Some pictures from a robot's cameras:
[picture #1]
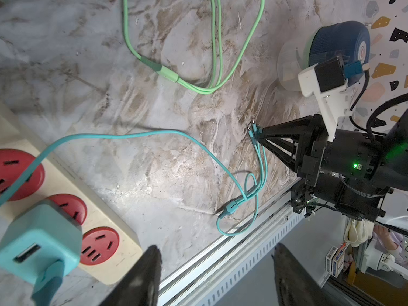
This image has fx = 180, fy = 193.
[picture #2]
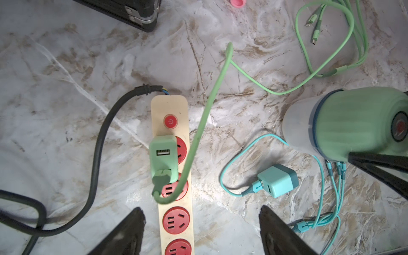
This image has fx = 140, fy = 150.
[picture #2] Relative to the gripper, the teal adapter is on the right.
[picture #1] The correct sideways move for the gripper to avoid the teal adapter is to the right.
